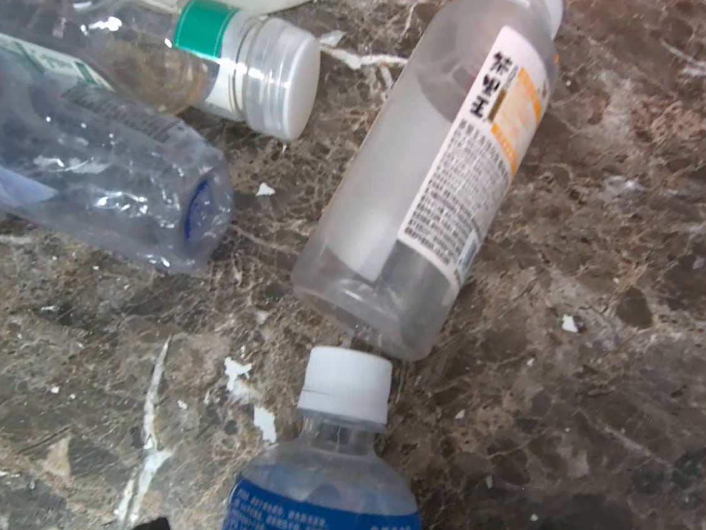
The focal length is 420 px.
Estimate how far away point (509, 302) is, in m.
0.19
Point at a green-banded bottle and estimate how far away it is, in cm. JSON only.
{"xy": [67, 14], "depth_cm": 15.4}
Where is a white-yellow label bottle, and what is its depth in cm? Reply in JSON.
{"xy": [430, 176], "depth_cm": 13.6}
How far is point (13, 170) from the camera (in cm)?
14.8
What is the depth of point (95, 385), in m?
0.18
